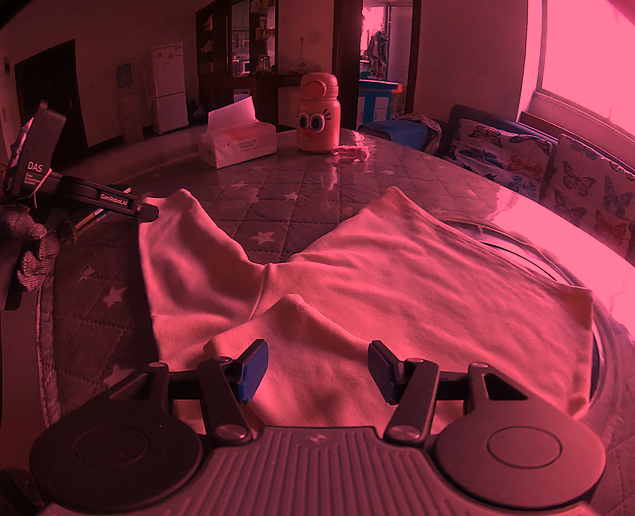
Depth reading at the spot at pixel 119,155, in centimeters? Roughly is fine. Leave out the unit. 311
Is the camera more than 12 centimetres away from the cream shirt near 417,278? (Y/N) Y
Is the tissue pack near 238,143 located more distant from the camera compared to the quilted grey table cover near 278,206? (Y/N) Y
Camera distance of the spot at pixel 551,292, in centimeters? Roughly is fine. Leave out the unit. 24
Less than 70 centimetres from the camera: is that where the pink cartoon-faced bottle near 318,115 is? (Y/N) Y
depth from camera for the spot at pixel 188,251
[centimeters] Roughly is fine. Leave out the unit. 26
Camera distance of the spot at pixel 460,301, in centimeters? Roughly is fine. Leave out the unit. 23
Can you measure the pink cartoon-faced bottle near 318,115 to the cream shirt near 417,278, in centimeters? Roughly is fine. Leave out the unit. 36
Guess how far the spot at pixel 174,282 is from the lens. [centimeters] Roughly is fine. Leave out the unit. 23
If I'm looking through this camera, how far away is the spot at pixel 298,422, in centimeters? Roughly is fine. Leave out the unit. 14
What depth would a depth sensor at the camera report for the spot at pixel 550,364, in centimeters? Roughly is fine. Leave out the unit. 17
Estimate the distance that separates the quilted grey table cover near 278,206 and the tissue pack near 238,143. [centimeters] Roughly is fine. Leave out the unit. 19
